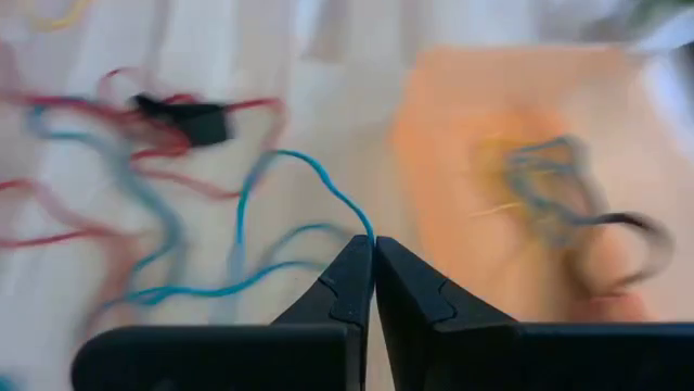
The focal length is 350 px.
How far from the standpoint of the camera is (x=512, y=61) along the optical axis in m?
0.322

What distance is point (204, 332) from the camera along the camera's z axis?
0.113 ft

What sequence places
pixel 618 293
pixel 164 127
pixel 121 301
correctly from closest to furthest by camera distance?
pixel 121 301 < pixel 164 127 < pixel 618 293

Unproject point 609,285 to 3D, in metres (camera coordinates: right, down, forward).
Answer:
(0.198, 0.068, 0.262)

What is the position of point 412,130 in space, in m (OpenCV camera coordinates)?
(0.050, -0.048, 0.268)

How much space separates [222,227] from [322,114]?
10.4 centimetres

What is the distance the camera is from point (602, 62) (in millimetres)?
356

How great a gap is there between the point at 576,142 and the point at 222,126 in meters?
0.289

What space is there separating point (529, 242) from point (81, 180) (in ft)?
0.963

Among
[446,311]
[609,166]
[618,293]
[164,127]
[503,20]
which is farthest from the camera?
[503,20]

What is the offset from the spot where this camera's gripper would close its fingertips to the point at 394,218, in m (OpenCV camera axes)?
(0.022, -0.002, 0.131)

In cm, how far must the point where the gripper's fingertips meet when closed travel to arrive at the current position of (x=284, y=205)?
12.5

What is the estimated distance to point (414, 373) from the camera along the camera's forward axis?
0.071 m

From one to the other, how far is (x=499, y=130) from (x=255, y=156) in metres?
0.195

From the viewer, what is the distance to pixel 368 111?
10.39 inches

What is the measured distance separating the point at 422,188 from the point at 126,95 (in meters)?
0.204

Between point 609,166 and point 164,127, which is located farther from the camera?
point 609,166

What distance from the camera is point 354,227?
231 mm

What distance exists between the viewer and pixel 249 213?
8.55 inches

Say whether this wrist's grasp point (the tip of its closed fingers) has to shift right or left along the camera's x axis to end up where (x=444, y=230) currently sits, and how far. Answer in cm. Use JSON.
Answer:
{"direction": "right", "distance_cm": 5.7}

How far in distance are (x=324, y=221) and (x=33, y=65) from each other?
0.202 meters

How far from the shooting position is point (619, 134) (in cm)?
32.5

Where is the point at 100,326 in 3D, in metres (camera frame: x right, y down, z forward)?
(-0.125, 0.067, 0.179)

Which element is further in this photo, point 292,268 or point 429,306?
point 292,268

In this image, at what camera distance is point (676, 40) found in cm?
35.5

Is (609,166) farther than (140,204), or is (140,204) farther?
(609,166)

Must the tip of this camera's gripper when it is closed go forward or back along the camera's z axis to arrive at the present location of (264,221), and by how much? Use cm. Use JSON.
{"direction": "forward", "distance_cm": 10.8}
